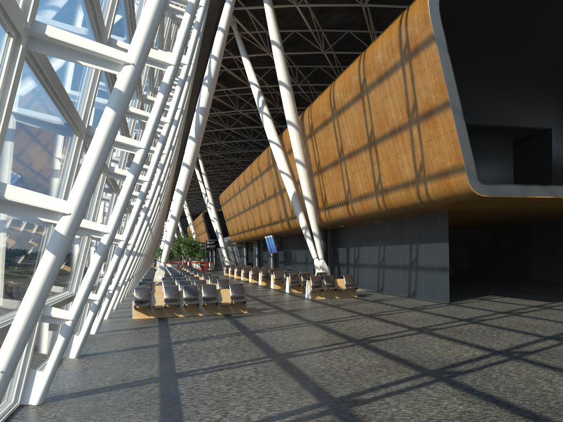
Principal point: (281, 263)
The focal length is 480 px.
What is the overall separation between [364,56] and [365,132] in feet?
7.69

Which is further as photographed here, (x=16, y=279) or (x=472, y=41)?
(x=472, y=41)

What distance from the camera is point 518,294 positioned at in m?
18.2

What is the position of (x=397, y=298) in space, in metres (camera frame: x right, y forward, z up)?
(4.24, 17.75, -1.28)

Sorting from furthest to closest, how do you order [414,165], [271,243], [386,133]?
[271,243]
[386,133]
[414,165]

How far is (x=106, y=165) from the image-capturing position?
848 cm

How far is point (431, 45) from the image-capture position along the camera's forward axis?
1183 centimetres

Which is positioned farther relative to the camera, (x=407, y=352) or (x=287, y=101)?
(x=287, y=101)

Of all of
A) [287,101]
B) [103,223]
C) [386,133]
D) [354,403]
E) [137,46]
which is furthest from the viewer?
[287,101]

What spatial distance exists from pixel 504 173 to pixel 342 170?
8.10 m

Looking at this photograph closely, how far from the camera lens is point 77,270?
820 cm

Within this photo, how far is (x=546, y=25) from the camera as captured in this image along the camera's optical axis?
14.6 meters

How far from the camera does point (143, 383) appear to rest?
6.61 m

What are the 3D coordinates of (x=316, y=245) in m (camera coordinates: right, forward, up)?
(1.68, 22.92, 0.86)

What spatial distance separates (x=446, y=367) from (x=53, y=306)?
558 centimetres

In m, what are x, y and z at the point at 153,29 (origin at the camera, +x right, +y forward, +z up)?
(-0.90, 3.41, 1.65)

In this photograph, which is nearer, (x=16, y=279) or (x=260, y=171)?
(x=16, y=279)

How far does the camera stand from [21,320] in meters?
3.22

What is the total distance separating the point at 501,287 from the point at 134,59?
70.8 feet

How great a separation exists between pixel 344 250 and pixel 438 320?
13126 millimetres

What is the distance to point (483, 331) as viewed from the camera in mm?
10176

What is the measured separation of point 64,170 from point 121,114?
102 inches

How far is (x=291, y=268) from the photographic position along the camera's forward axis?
34.8 m
